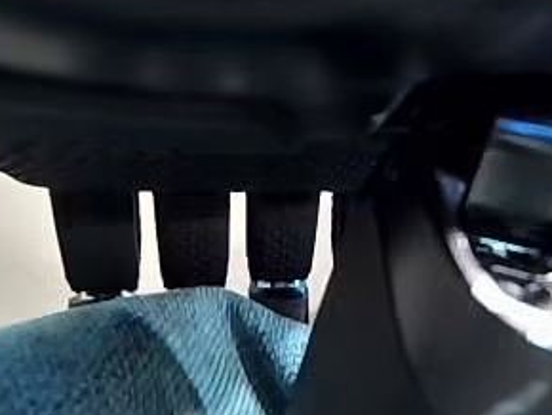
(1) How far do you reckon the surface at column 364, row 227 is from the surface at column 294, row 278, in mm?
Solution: 68 millimetres
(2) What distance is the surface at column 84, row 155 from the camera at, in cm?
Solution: 7.6 centimetres
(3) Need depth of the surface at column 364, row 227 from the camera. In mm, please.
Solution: 69 millimetres
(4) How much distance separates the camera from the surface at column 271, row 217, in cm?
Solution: 11.9 centimetres
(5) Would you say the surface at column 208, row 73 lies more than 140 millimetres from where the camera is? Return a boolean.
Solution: false
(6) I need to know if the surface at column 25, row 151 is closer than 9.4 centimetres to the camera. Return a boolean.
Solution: true
